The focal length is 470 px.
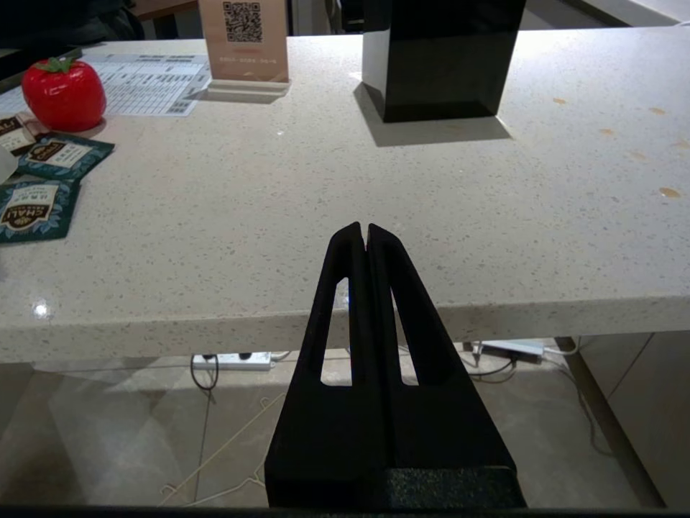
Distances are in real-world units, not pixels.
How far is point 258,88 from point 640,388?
0.995m

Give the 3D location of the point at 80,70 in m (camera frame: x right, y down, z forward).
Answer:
(-0.278, -0.198, 0.474)

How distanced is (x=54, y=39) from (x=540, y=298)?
32.66 inches

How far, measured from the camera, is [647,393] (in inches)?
39.55

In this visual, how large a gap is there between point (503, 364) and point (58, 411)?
1224 millimetres

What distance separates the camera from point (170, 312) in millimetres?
307

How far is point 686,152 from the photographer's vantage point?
19.14 inches

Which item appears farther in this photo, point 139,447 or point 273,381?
point 273,381

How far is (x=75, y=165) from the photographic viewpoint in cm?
43.0

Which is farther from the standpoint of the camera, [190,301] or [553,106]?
[553,106]

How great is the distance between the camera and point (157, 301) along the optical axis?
0.313m

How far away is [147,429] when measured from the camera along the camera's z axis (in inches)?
45.96

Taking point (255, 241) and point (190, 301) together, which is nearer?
point (190, 301)

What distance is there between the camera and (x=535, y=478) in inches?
43.36

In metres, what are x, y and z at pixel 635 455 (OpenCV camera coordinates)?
(0.682, 0.463, 1.118)

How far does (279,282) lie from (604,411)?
117.7cm

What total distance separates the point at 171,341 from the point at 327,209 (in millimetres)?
168

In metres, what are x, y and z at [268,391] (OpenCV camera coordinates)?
(-0.213, 0.361, 1.253)

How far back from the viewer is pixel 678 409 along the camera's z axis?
0.925 meters

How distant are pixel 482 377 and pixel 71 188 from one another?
1151 mm

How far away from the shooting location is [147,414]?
119.7 centimetres

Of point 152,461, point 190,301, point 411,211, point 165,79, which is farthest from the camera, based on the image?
point 152,461

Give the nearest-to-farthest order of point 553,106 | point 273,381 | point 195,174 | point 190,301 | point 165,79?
point 190,301 < point 195,174 < point 553,106 < point 165,79 < point 273,381
